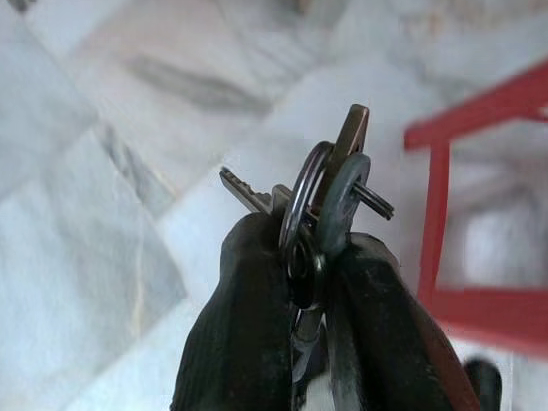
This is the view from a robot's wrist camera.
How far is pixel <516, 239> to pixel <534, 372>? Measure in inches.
About 8.6 in.
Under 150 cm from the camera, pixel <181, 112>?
Yes.
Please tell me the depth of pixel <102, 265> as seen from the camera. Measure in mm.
About 659 mm.
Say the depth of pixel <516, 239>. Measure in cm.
About 68.1 cm.
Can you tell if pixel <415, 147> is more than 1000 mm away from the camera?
No.
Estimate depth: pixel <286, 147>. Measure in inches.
About 26.9 in.
